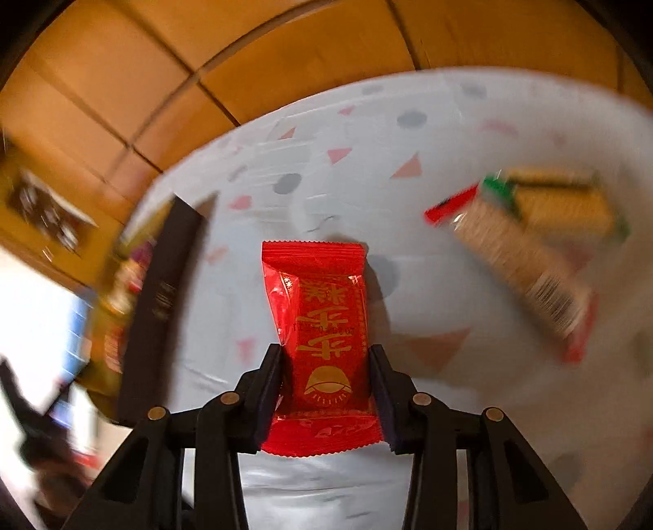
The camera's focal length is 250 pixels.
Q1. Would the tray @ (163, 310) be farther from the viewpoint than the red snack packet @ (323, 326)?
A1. yes

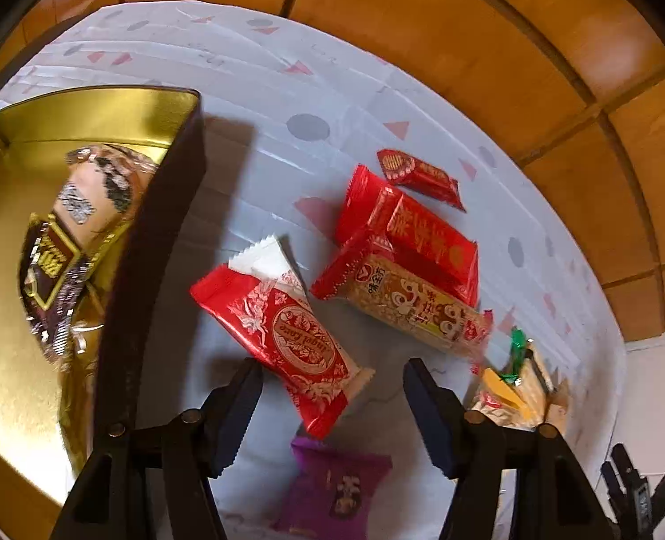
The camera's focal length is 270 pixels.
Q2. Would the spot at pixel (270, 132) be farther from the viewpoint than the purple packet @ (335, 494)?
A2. yes

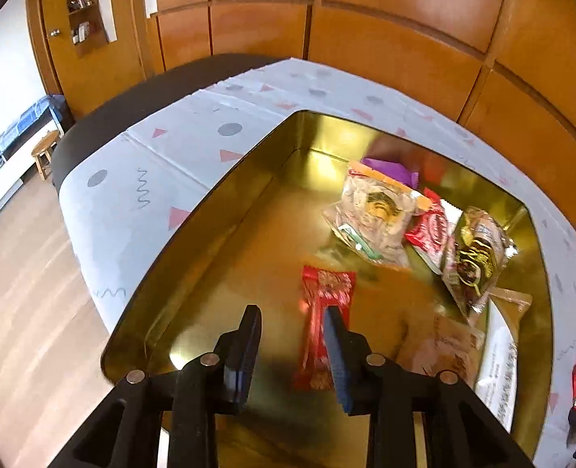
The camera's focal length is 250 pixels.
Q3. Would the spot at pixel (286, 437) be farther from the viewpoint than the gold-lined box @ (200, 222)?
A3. no

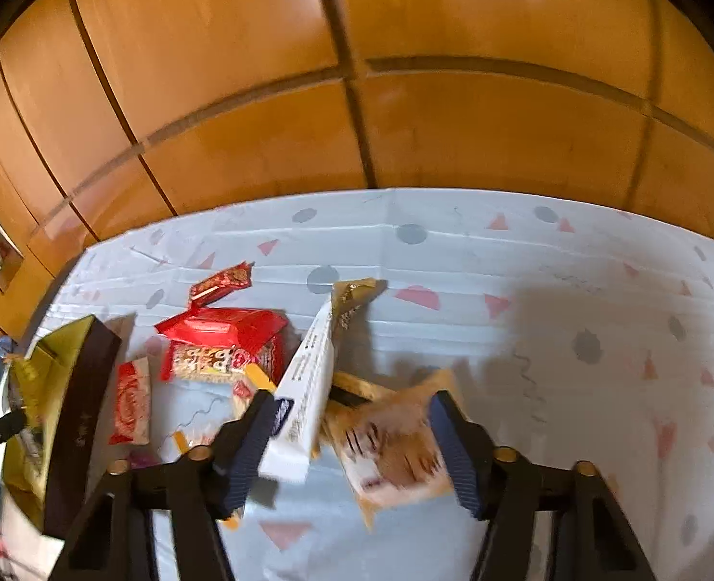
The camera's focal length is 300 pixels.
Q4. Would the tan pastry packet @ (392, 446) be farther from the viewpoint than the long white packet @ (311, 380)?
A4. no

